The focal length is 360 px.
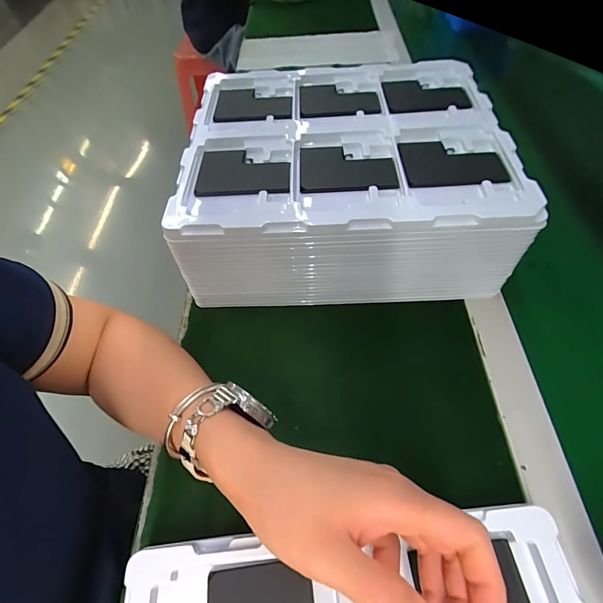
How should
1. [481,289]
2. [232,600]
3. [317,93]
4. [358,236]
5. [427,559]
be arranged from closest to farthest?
[427,559] → [232,600] → [358,236] → [481,289] → [317,93]

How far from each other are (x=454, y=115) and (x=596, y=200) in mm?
870

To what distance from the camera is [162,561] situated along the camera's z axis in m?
0.236

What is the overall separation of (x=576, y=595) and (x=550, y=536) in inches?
1.20

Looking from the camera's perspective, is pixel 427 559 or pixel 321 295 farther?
pixel 321 295

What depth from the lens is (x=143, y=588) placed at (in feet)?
0.754

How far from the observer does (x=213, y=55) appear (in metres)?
1.555

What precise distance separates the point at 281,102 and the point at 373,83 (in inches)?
4.46

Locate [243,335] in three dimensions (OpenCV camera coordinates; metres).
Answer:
(-0.063, 0.037, 0.393)

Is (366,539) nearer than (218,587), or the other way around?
(366,539)

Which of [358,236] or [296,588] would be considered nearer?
[296,588]

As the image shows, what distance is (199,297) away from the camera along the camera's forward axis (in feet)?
1.242

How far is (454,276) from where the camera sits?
351 mm

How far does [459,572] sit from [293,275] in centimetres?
25.0

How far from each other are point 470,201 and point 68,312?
0.337 m

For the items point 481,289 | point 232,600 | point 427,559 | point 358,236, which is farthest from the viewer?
point 481,289

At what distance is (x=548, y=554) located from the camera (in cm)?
23.0

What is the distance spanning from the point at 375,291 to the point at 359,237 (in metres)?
0.083

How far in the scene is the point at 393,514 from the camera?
6.81 inches

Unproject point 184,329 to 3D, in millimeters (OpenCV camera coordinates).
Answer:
(-123, 29, 381)

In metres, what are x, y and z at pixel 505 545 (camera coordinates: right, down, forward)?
(0.134, 0.160, 0.239)

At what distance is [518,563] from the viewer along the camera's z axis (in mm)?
233

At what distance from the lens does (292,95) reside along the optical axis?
0.446 meters
